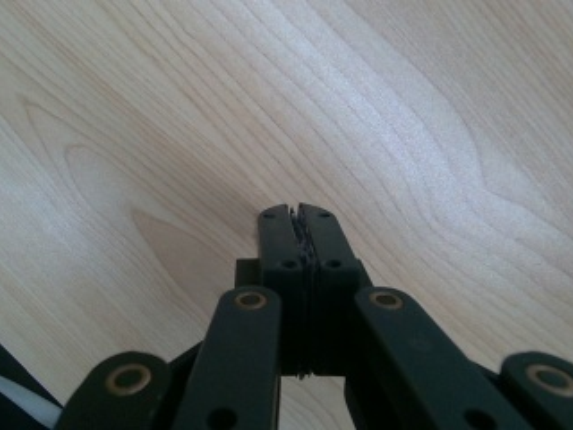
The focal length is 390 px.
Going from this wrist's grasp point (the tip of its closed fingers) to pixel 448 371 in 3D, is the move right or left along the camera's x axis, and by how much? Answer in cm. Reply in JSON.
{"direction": "right", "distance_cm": 2.1}

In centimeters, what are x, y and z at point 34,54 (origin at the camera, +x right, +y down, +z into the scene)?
(-11.5, -7.3, 16.8)

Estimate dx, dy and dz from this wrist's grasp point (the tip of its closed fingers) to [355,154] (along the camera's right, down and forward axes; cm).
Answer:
(2.9, -3.3, 6.1)

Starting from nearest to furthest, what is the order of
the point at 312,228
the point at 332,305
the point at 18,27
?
the point at 332,305
the point at 312,228
the point at 18,27

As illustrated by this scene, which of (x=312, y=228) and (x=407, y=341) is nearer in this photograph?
(x=407, y=341)

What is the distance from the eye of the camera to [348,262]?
85 millimetres

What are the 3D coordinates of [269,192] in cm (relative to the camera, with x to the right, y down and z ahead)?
(-0.8, -1.0, 17.6)

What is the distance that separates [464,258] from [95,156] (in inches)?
6.87

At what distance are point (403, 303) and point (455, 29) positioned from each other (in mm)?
141

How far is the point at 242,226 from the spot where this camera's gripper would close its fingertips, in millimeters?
69

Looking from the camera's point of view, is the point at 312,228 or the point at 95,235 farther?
the point at 95,235

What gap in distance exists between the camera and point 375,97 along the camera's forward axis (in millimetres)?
170

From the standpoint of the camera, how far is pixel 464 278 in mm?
181

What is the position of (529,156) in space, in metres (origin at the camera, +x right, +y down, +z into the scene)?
(0.104, -0.025, 0.174)

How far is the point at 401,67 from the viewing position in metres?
0.169

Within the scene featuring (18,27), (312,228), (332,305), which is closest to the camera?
(332,305)

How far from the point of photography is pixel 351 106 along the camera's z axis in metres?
0.171

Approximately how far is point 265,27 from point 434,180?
0.099m

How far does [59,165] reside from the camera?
0.574ft

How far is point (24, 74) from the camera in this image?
17.0cm

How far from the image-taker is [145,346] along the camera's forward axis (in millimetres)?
187

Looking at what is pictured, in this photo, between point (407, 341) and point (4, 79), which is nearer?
point (407, 341)

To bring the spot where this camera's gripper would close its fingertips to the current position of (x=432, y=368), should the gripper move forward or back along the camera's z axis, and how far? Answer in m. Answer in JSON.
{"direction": "back", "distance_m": 0.058}

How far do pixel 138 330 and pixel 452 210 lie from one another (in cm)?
15.7

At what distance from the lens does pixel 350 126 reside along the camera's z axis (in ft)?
0.565

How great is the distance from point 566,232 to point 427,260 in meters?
0.061

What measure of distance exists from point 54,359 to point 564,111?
0.858ft
